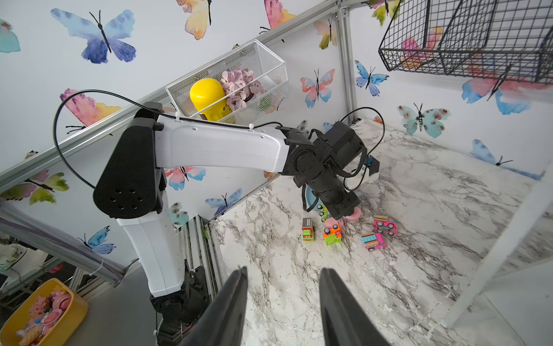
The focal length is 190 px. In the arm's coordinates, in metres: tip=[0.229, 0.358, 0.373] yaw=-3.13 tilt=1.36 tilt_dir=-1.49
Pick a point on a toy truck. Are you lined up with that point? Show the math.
Toy truck: at (384, 224)
Spot straight below the gripper: below the image
Gap right in the image: about 0.147 m
Gap up in the image: about 0.235 m
Image right, in the arm's axes = (cos(yaw), sin(yaw)) = (cos(-3.13), sin(-3.13)) = (-1.000, -0.012)
Image up, in the arm's axes = (-sin(yaw), cos(yaw)) = (0.012, -1.000)
Move = gap right * image right + gap up * image up = 0.147 * (-1.000, -0.012) + 0.235 * (0.012, -1.000) = (-0.144, -0.237) m
Target = tip + move = (0.229, 0.358) + (-0.144, -0.237) = (0.085, 0.121) m
Distance to move = sqrt((-0.144)^2 + (-0.237)^2) = 0.277 m
Lined up (within 0.02 m)? 0.277 >= 0.02, so no
